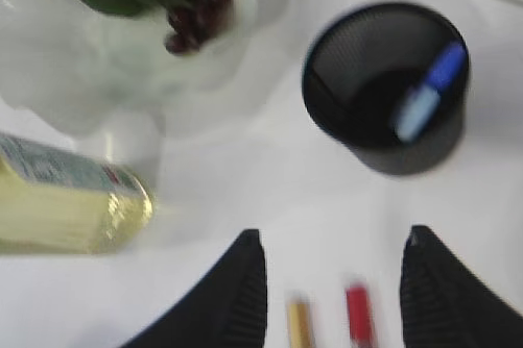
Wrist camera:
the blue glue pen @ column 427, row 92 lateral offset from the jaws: right: 0.050 m
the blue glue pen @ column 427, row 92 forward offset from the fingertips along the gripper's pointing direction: 0.135 m
